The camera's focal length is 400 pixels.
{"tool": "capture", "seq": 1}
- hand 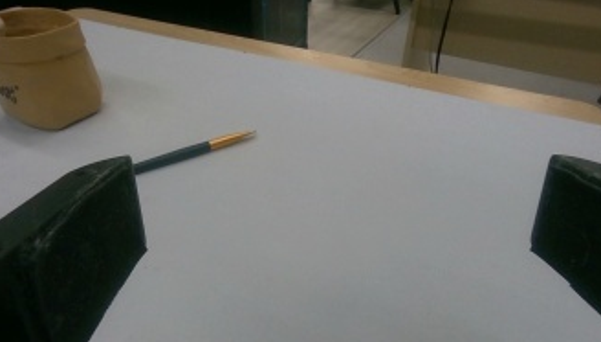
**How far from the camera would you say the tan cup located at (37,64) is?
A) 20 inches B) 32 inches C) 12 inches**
C)

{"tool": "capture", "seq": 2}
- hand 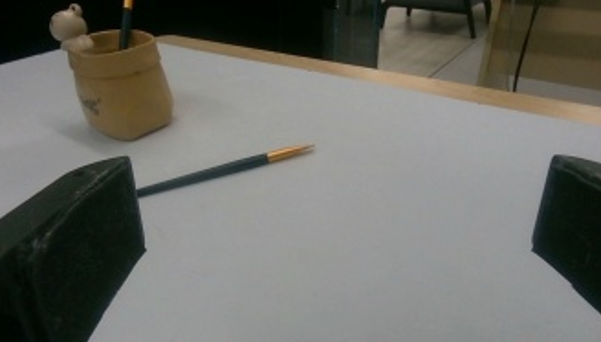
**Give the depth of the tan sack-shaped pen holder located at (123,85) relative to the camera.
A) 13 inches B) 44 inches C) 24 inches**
A)

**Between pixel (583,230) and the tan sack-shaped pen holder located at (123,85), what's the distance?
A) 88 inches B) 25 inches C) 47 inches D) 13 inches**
D)

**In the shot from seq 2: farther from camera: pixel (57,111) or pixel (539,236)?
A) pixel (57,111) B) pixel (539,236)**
A)

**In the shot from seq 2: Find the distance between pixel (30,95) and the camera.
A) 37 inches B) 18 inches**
B)

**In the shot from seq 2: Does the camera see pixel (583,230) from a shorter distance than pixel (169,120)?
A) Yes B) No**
A)

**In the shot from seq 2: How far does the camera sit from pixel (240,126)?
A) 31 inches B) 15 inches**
B)

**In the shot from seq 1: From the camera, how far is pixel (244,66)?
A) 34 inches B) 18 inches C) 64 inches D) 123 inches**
B)

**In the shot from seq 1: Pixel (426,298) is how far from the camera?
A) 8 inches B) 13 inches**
A)

